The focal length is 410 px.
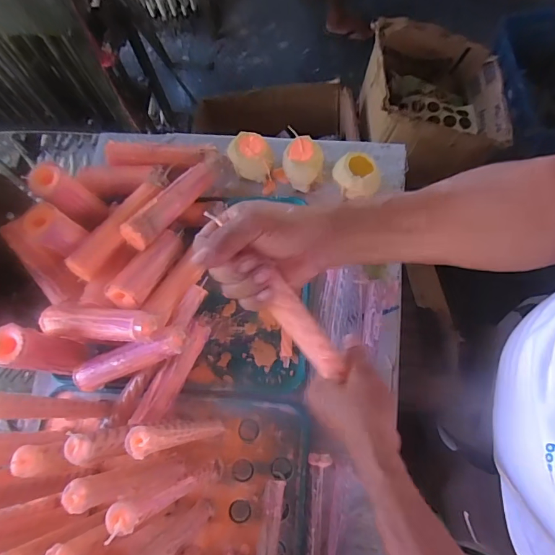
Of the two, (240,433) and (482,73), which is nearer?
(240,433)

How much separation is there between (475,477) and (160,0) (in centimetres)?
207.8

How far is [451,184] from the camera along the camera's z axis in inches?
14.91

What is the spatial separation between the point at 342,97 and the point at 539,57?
0.766 metres

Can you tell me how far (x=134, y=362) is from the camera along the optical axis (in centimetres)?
63.0

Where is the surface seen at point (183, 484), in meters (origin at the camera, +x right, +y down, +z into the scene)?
(-0.115, 0.256, 0.509)

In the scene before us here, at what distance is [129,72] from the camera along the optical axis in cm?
139.0

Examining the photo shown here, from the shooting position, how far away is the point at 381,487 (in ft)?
1.141

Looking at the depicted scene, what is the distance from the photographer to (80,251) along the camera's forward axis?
26.14 inches

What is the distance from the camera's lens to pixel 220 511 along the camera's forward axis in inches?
24.81

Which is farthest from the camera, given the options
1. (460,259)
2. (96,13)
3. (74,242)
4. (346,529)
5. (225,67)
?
(225,67)

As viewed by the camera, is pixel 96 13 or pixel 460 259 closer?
pixel 460 259

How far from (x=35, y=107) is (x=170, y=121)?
48.6 cm

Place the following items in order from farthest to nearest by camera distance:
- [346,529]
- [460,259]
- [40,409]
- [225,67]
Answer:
1. [225,67]
2. [346,529]
3. [40,409]
4. [460,259]

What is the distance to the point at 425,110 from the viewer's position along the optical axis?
114.4 cm

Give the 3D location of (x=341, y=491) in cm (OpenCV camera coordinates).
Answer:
(10.0, 32.9, 61.3)

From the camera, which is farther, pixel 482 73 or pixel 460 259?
pixel 482 73

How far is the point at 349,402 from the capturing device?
395mm

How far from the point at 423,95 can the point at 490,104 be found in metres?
0.181

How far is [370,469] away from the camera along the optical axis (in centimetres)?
36.0

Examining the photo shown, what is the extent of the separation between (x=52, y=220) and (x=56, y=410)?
0.277 metres

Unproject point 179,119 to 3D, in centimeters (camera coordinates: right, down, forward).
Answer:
(-38.6, -63.1, 172.7)

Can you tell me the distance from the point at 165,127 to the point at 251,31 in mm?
546
